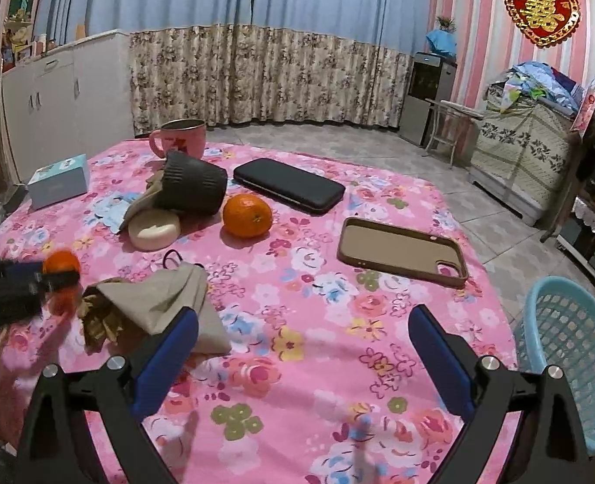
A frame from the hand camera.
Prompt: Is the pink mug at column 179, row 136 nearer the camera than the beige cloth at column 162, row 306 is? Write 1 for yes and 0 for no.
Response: 0

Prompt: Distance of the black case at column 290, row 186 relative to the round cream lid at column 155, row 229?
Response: 7.1 inches

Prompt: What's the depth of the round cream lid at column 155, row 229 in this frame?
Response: 9.7 inches

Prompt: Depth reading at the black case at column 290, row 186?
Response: 13.8 inches

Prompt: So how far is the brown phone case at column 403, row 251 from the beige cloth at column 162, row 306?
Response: 9.6 inches

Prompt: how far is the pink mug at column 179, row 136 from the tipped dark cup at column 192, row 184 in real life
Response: 6.3 inches

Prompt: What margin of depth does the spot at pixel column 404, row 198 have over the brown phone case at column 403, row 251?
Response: 3.9 inches

